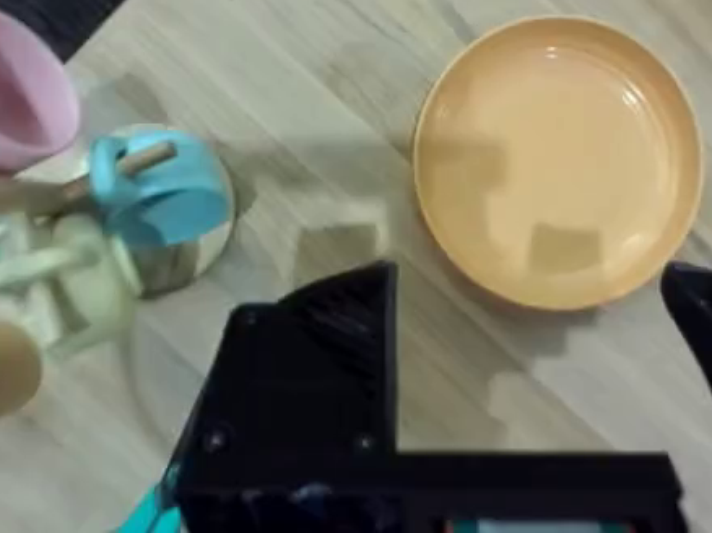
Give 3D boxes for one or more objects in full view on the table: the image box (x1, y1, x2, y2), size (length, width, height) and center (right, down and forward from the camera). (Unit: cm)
orange plate: [415, 18, 704, 310]; [17.3, 17.0, 1.5]; [12.4, -6.3, 36.1] cm

